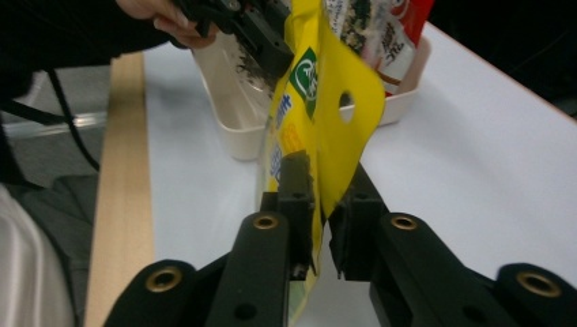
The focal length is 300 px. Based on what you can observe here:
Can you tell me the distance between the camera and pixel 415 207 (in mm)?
275

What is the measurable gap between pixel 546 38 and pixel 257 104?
143.1cm

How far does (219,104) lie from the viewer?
35.4cm

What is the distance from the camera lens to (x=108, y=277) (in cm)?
24.8

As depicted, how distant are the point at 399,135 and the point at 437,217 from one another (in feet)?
0.356

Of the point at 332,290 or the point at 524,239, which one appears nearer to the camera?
the point at 332,290

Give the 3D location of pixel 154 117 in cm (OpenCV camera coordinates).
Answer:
(-16.1, -5.4, 35.6)

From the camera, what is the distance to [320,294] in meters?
0.221

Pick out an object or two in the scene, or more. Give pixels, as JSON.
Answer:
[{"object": "cream tray", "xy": [232, 128]}]

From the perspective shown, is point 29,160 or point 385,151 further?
point 29,160

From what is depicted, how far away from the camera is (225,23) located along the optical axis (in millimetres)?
188

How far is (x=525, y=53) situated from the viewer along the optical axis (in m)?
1.258

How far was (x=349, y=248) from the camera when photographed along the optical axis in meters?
0.076

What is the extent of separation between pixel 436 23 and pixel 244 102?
1.434 m

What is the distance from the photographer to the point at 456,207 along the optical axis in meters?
0.276

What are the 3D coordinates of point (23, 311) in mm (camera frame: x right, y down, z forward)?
(-199, 112, 222)

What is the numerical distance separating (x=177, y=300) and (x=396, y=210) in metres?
0.254

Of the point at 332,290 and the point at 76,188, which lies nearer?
the point at 332,290
